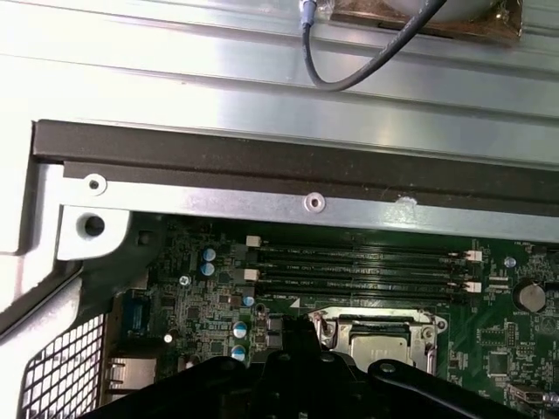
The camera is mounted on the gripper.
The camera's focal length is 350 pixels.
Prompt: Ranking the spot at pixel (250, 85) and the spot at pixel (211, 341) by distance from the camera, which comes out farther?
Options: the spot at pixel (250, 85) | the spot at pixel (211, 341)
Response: the spot at pixel (250, 85)

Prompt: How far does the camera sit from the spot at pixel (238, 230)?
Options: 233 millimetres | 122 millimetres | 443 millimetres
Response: 233 millimetres

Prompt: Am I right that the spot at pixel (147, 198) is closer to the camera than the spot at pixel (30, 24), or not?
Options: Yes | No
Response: Yes

